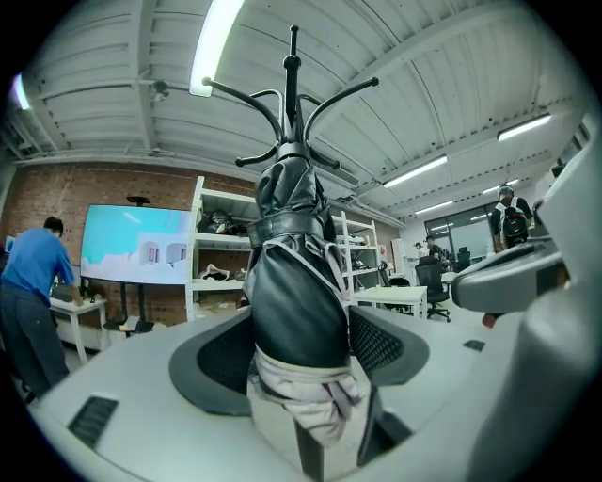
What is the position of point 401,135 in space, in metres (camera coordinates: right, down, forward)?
(1.462, -1.548, 1.601)

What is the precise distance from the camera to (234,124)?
142.8 centimetres

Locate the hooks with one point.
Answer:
(293, 103)

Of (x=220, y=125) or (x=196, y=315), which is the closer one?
(x=196, y=315)

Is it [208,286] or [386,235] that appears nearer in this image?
[208,286]

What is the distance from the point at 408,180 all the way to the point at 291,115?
3781 mm

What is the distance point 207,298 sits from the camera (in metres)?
1.327

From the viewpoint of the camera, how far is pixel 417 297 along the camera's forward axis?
1098 millimetres

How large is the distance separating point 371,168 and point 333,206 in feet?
3.853

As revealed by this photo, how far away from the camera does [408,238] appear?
196.41 inches

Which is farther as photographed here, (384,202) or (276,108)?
(384,202)

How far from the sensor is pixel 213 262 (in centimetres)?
158.1

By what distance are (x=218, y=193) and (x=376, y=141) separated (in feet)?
7.459

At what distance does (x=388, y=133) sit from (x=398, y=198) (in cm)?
261.9

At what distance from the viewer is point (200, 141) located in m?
1.538

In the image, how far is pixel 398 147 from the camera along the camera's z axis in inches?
72.78

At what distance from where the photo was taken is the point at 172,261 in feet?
3.297

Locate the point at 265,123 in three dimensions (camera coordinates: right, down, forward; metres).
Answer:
(-0.484, -1.468, 1.502)
